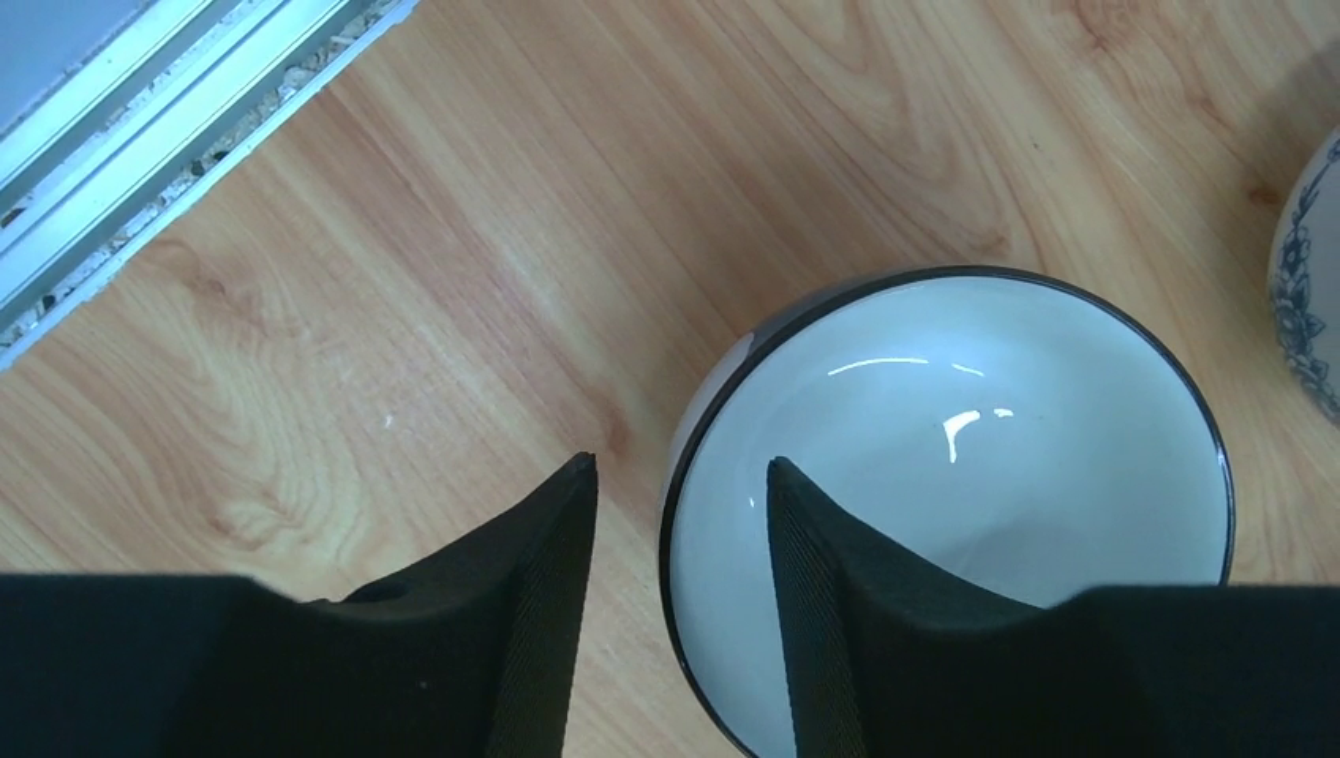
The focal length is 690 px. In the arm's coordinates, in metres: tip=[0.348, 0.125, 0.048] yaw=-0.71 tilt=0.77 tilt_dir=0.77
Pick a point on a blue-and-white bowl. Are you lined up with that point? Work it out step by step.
Blue-and-white bowl: at (1304, 256)
Spot straight below the gripper: (679, 470)
Gap right in the picture ≈ 0.141 m
Gap up in the picture ≈ 0.050 m
Picture right, in the arm's axes = (cos(yaw), sin(yaw)) = (cos(-0.71), sin(-0.71)) = (0.758, -0.652)
Picture up, in the arm's axes = (-sin(yaw), cos(yaw)) = (0.652, 0.758)
Move = gap right * picture right + gap up * picture up = 0.141 * (0.758, -0.652) + 0.050 * (0.652, 0.758) = (0.139, -0.054) m
Goal = tip + move = (0.348, 0.125) + (0.139, -0.054) = (0.487, 0.071) m
Distance to move = sqrt(0.139^2 + (-0.054)^2) = 0.149 m
Lined up (within 0.02 m)? 0.149 >= 0.02, so no
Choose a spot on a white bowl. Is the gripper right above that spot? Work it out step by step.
White bowl: at (974, 401)
Spot straight below the gripper: (679, 470)
Gap right in the picture ≈ 0.064 m
Gap up in the picture ≈ 0.016 m
Picture right, in the arm's axes = (cos(yaw), sin(yaw)) = (cos(-0.71), sin(-0.71)) = (0.758, -0.652)
Picture up, in the arm's axes = (-sin(yaw), cos(yaw)) = (0.652, 0.758)
Move = gap right * picture right + gap up * picture up = 0.064 * (0.758, -0.652) + 0.016 * (0.652, 0.758) = (0.059, -0.030) m
Goal = tip + move = (0.348, 0.125) + (0.059, -0.030) = (0.407, 0.095) m
Distance to move = sqrt(0.059^2 + (-0.030)^2) = 0.066 m
Lined up (within 0.02 m)? 0.066 >= 0.02, so no
